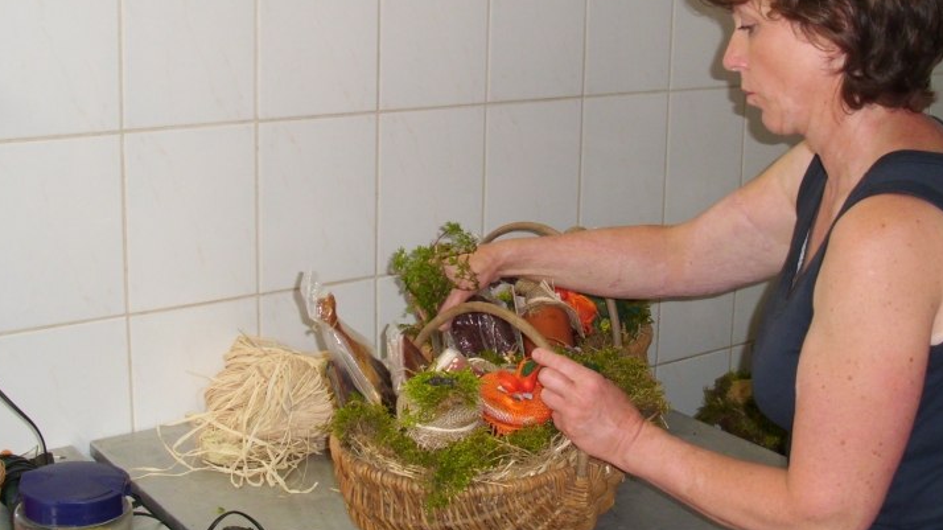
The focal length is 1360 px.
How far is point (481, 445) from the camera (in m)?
1.38
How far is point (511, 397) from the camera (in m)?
1.41
